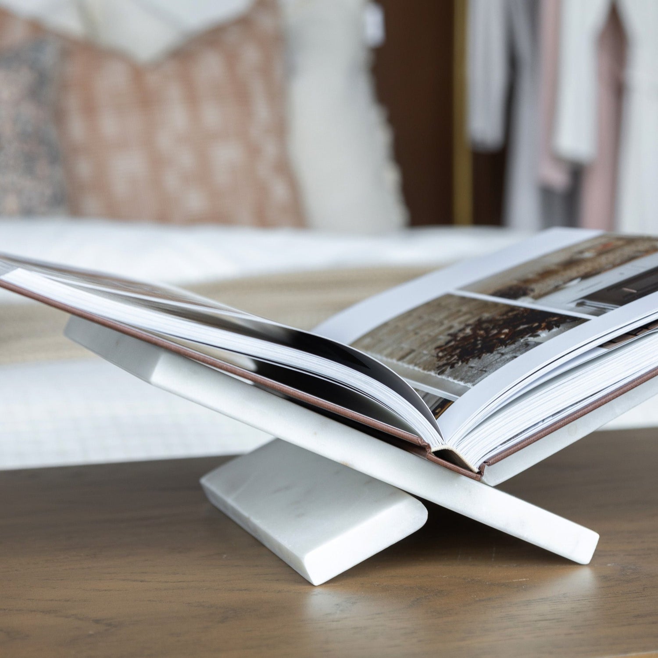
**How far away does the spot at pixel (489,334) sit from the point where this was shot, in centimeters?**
about 69cm

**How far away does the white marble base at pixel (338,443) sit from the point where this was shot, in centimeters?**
about 61cm

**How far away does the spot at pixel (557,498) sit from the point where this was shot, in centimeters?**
about 74cm

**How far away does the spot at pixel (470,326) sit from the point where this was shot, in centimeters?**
about 70cm

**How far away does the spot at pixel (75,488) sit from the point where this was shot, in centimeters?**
about 78cm

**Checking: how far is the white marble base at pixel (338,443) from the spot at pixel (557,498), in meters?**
about 0.19m

